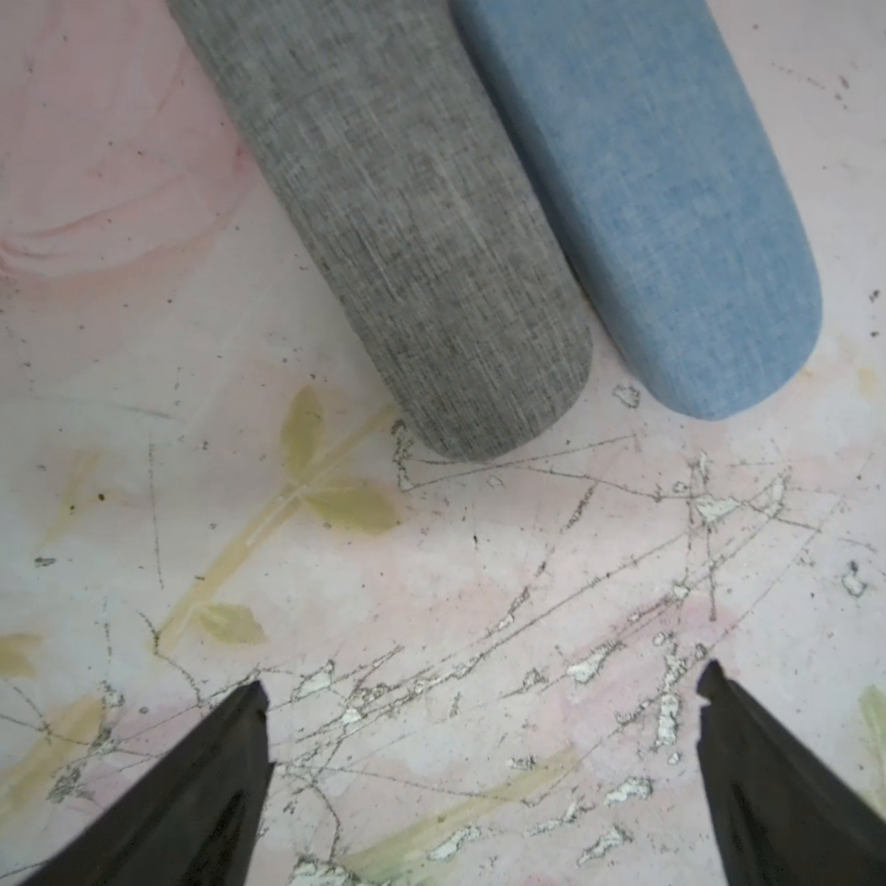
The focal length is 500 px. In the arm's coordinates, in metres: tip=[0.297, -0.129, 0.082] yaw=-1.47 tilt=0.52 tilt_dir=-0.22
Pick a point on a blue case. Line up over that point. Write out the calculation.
Blue case: at (616, 87)
Where the gripper would land: (449, 601)
Offset right in the image: about 0.039 m
Offset up in the image: about 0.136 m
Image right, in the arm's axes = (cos(yaw), sin(yaw)) = (cos(-1.47), sin(-1.47)) = (0.101, -0.995)
Image up, in the arm's axes = (-sin(yaw), cos(yaw)) = (0.995, 0.101)
Move = offset right * image right + offset up * image up = 0.039 * (0.101, -0.995) + 0.136 * (0.995, 0.101) = (0.139, -0.025) m
Target = tip + move = (0.297, -0.129) + (0.139, -0.025) = (0.436, -0.154) m
Distance to move = sqrt(0.139^2 + (-0.025)^2) = 0.141 m
Lined up to begin with (within 0.02 m)? 0.141 >= 0.02, so no
